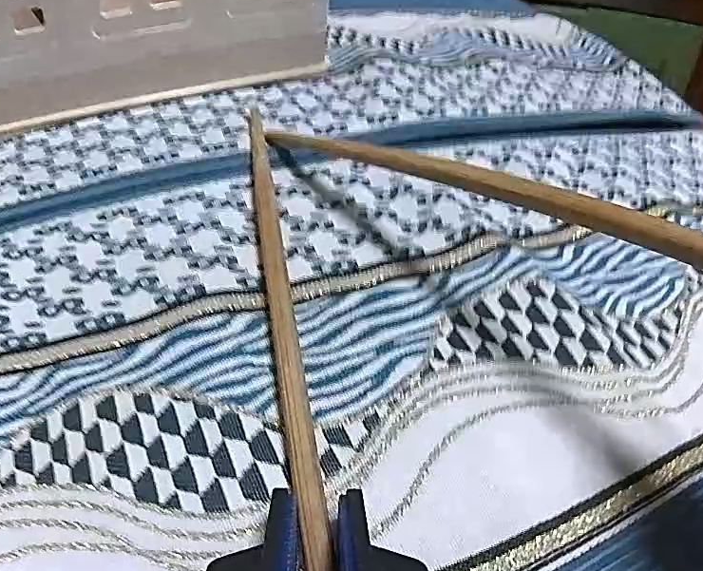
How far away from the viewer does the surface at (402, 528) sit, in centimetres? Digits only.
12.9
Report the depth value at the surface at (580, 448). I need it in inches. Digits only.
5.9
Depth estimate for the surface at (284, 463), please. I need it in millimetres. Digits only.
138
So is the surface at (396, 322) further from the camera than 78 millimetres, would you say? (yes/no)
Yes
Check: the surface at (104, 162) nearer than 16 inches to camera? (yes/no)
Yes
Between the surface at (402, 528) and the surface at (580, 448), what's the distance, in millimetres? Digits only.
58
